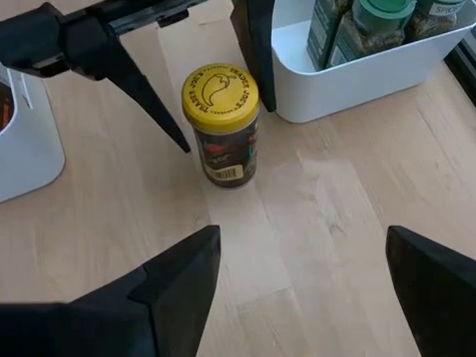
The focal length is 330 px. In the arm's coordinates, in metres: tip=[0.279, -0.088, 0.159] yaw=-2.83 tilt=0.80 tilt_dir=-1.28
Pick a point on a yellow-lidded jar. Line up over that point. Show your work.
Yellow-lidded jar: at (221, 99)
Where the gripper would land: (281, 292)
Error right in the image ≈ -0.041 m
Error up in the image ≈ 0.100 m
Image right, in the arm's axes = (cos(yaw), sin(yaw)) = (cos(-2.83), sin(-2.83)) = (-0.952, -0.307)
Image up, in the arm's axes = (-sin(yaw), cos(yaw)) = (0.307, -0.952)
Move = error right * image right + error up * image up = -0.041 * (-0.952, -0.307) + 0.100 * (0.307, -0.952) = (0.070, -0.083) m
Goal = tip + move = (0.279, -0.088) + (0.070, -0.083) = (0.349, -0.171) m
Distance to move = sqrt(0.070^2 + (-0.083)^2) = 0.109 m
Lined up before the move (within 0.02 m)? 0.109 >= 0.02, so no
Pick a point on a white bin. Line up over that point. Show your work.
White bin: at (21, 164)
Where the gripper would land: (281, 292)
Error right in the image ≈ -0.198 m
Error up in the image ≈ 0.083 m
Image right, in the arm's axes = (cos(yaw), sin(yaw)) = (cos(-2.83), sin(-2.83)) = (-0.952, -0.307)
Image up, in the arm's axes = (-sin(yaw), cos(yaw)) = (0.307, -0.952)
Move = error right * image right + error up * image up = -0.198 * (-0.952, -0.307) + 0.083 * (0.307, -0.952) = (0.214, -0.018) m
Goal = tip + move = (0.279, -0.088) + (0.214, -0.018) = (0.493, -0.106) m
Distance to move = sqrt(0.214^2 + (-0.018)^2) = 0.215 m
Lined up before the move (within 0.02 m)? 0.215 >= 0.02, so no
